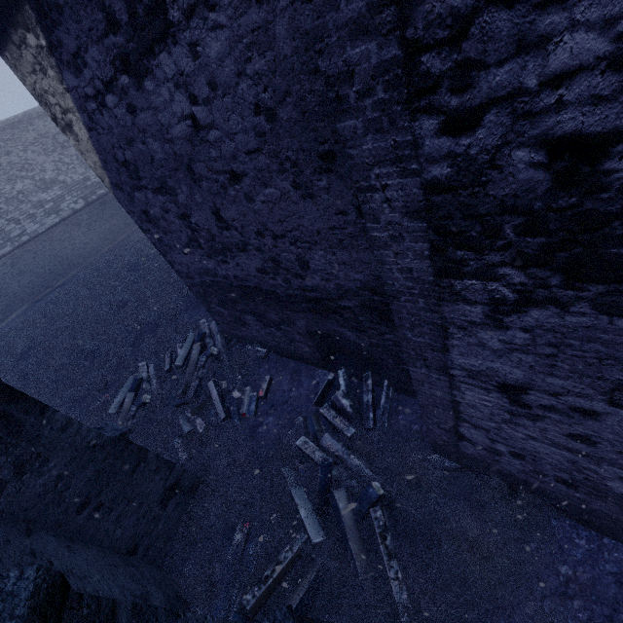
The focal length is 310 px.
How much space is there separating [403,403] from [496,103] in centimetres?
498

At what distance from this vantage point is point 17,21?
3.93 m

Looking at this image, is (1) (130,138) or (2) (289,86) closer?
(2) (289,86)

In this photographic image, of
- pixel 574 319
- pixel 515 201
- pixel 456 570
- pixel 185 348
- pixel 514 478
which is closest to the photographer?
pixel 515 201

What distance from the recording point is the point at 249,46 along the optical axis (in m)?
2.50

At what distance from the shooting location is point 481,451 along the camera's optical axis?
375 cm

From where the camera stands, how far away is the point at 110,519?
4.17 meters

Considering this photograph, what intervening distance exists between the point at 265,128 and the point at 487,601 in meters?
5.44

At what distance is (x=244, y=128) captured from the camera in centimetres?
312

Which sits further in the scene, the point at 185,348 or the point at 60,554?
the point at 185,348

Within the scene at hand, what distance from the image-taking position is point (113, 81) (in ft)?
12.2

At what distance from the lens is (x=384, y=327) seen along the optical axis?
4398 millimetres

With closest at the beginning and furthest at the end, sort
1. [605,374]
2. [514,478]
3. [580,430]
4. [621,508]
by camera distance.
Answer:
[605,374] → [580,430] → [621,508] → [514,478]

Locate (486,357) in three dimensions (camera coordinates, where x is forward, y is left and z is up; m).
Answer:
(2.54, -1.43, -0.38)

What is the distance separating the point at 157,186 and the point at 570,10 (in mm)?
5167

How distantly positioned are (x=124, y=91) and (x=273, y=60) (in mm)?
2382

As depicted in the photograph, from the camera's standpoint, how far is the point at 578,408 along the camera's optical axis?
237cm

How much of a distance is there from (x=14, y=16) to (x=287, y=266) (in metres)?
4.56

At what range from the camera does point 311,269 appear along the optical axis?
4.29m

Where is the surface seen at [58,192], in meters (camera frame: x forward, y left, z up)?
(21.00, 17.03, 8.04)

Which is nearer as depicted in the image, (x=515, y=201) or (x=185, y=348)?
(x=515, y=201)

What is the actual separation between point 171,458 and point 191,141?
5684 mm

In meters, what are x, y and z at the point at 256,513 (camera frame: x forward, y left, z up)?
(4.79, 0.85, -3.11)
